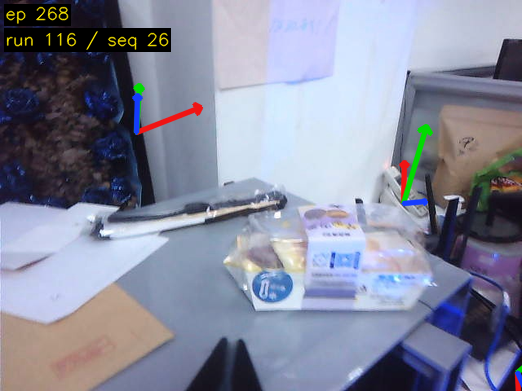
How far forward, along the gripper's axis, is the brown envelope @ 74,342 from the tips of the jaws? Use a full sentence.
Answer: Moving straight along its axis, the tool tip reaches the level of the brown envelope @ 74,342 after 103 millimeters.
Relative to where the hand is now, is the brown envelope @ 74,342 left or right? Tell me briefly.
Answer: The brown envelope @ 74,342 is positioned to the gripper's left.
